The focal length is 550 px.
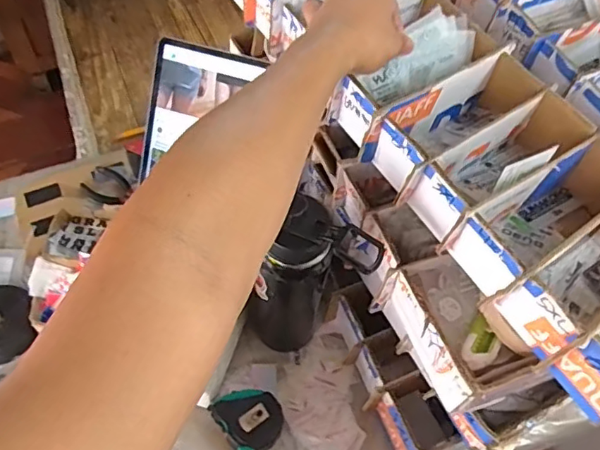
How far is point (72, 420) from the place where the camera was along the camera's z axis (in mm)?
204

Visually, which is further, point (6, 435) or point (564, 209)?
point (564, 209)

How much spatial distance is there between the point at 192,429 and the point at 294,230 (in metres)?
0.303

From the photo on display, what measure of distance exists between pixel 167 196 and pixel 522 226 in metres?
0.376

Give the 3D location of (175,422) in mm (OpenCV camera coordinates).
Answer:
(-55, 88, 240)

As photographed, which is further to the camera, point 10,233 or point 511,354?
point 10,233

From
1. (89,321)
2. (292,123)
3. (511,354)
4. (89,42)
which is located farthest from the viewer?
(89,42)

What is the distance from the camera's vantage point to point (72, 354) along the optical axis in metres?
0.224

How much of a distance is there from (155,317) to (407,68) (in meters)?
0.404

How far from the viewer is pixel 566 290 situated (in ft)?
1.612

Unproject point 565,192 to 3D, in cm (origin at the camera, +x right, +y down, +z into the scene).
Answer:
(26.1, -3.1, 55.7)

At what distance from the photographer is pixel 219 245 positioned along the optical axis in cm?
28.8

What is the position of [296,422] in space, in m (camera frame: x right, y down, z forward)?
(-0.005, 0.238, 0.662)

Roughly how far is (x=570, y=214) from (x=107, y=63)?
2.840 ft

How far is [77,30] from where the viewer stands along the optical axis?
1.117 meters

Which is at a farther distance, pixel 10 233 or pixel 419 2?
pixel 10 233

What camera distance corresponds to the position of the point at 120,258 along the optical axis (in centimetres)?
25.9

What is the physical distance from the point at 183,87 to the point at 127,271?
392 mm

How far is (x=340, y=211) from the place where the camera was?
0.644 metres

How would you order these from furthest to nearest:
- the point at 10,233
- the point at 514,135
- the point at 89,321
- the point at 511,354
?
the point at 10,233 → the point at 514,135 → the point at 511,354 → the point at 89,321

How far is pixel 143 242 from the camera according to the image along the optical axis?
26.4 centimetres

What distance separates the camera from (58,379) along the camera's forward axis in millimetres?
216

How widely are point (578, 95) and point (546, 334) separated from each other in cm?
26.2
